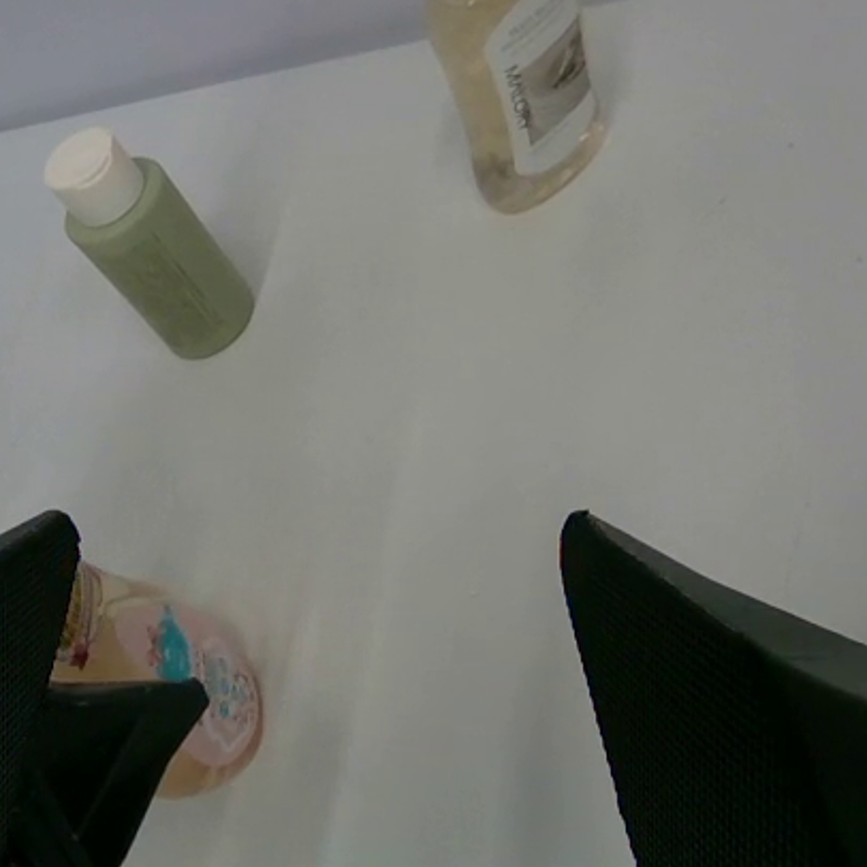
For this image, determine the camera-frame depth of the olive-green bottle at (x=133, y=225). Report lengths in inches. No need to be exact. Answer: Around 19in.
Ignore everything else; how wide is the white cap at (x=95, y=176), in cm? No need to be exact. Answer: Looks like 5cm.
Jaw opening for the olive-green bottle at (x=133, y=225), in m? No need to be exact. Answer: Roughly 0.06m.
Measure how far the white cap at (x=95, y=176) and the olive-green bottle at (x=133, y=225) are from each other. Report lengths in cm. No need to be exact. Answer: Around 3cm.
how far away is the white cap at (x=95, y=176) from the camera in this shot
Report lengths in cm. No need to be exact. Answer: 46cm or so.
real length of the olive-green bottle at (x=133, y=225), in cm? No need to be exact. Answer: Best guess, 16cm.
